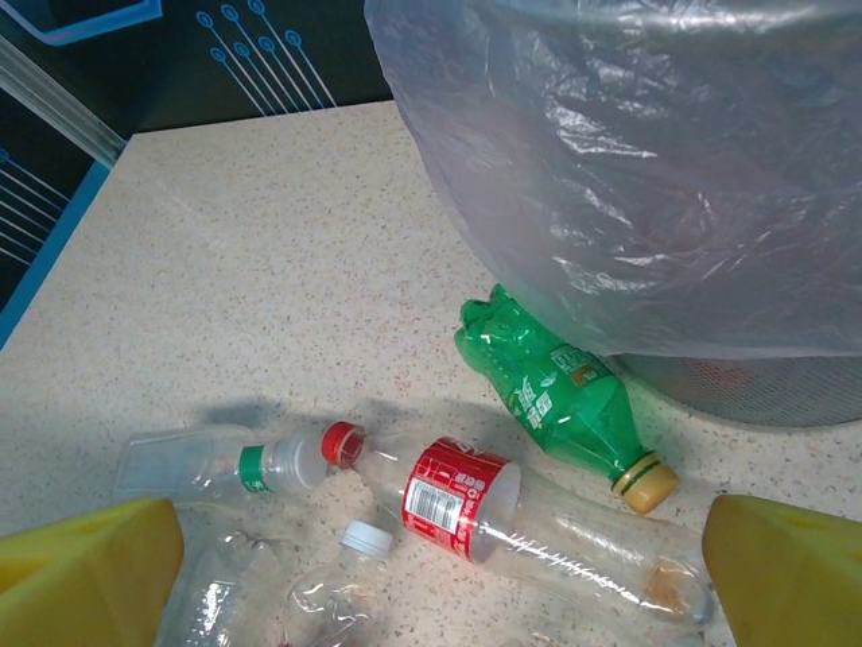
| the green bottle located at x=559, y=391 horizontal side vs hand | right |
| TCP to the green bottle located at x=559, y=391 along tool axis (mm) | 179 |
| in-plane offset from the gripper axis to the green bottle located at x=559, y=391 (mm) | right by 68, down by 88 |
